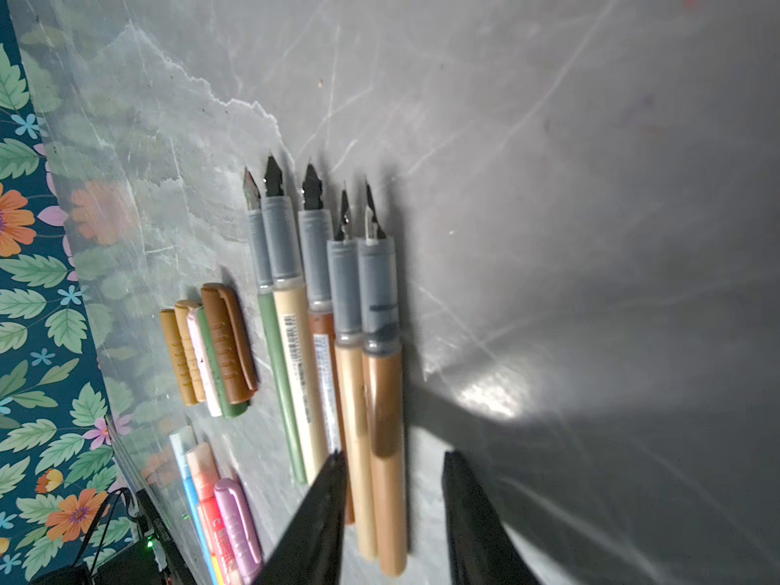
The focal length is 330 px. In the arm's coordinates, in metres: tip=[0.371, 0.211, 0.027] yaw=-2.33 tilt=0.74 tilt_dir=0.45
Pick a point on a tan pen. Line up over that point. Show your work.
Tan pen: at (376, 246)
Where the gripper would land: (407, 450)
Gap right in the image ≈ -0.009 m
Gap up in the image ≈ 0.059 m
Image right, in the arm's axes = (cos(yaw), sin(yaw)) = (cos(-2.33), sin(-2.33)) = (-0.688, -0.725)
Image up, in the arm's axes = (-sin(yaw), cos(yaw)) = (0.725, -0.688)
Move = gap right × image right + gap up × image up = -0.009 × (-0.688, -0.725) + 0.059 × (0.725, -0.688) = (0.049, -0.034) m
New position = tip + move = (0.371, 0.211) + (0.049, -0.034) = (0.420, 0.177) m
Length of the move = √(0.049² + (-0.034)²) = 0.060 m
Lined up to begin with (within 0.02 m)? 0.060 ≥ 0.02, so no
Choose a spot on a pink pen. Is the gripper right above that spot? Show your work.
Pink pen: at (229, 494)
Where the gripper would land: (407, 450)
Gap right in the image ≈ -0.144 m
Gap up in the image ≈ -0.105 m
Image right, in the arm's axes = (cos(yaw), sin(yaw)) = (cos(-2.33), sin(-2.33)) = (-0.688, -0.725)
Image up, in the arm's axes = (-sin(yaw), cos(yaw)) = (0.725, -0.688)
Move = gap right × image right + gap up × image up = -0.144 × (-0.688, -0.725) + (-0.105) × (0.725, -0.688) = (0.023, 0.177) m
New position = tip + move = (0.371, 0.211) + (0.023, 0.177) = (0.394, 0.388) m
Length of the move = √(0.023² + 0.177²) = 0.178 m
Lined up (within 0.02 m)? 0.178 ≥ 0.02, so no
